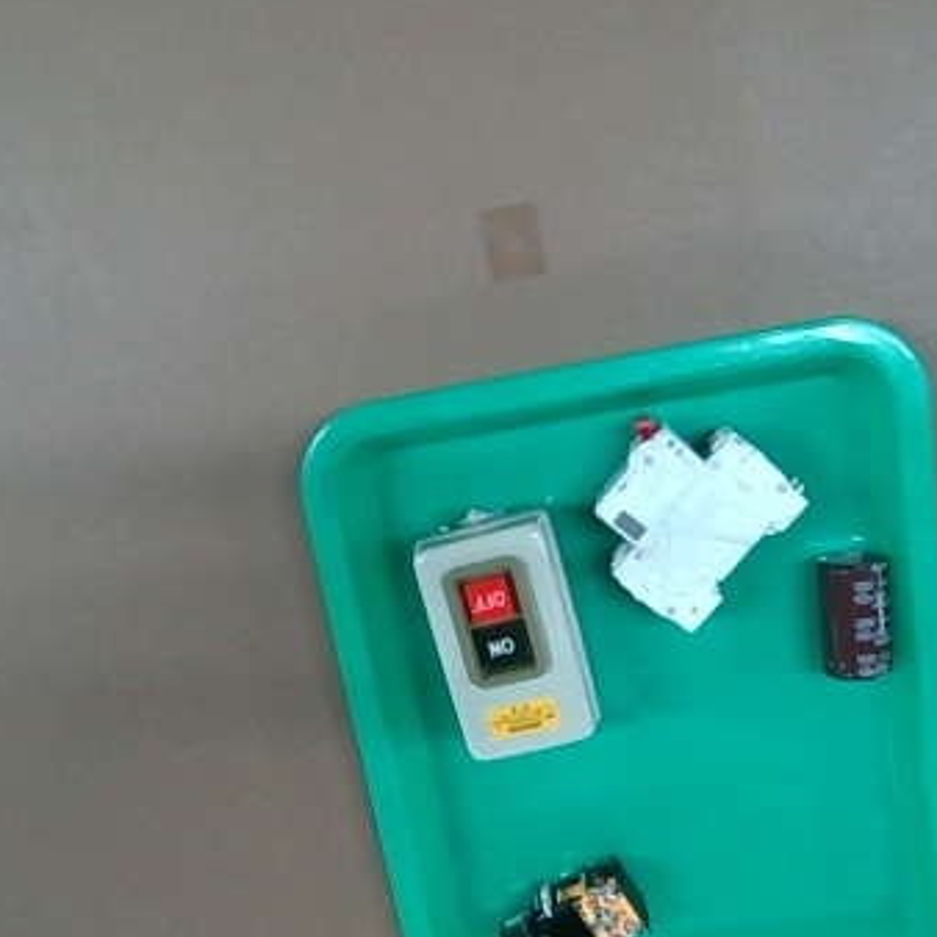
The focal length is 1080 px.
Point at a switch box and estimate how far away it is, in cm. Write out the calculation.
Pixel: (492, 580)
Edge pixels: (475, 516), (536, 749)
Size in pixels = sqrt((536 - 475)^2 + (749 - 516)^2) = 241 px
Real size ≈ 10.2 cm
Distance from the camera = focal length * real size / size in pixels = 1080 * 10.2 / 241 = 45.7 cm
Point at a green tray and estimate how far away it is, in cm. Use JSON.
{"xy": [783, 802], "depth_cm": 50.5}
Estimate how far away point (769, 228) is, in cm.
43.7
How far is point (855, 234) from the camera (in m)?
0.434
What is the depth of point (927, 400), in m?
0.423
